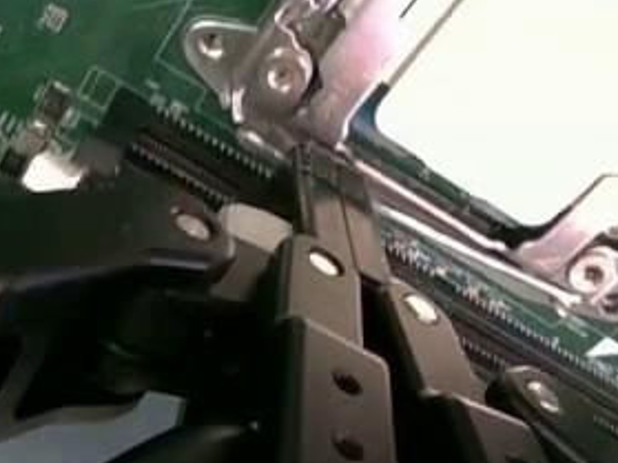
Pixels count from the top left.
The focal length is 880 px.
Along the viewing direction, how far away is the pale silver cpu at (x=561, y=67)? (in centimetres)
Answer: around 14.3 cm
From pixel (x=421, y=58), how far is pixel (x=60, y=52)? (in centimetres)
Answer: around 6.3 cm
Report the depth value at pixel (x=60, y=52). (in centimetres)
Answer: around 15.4 cm
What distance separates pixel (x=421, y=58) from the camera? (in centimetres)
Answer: around 14.4 cm
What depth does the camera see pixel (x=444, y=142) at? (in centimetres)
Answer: around 15.1 cm
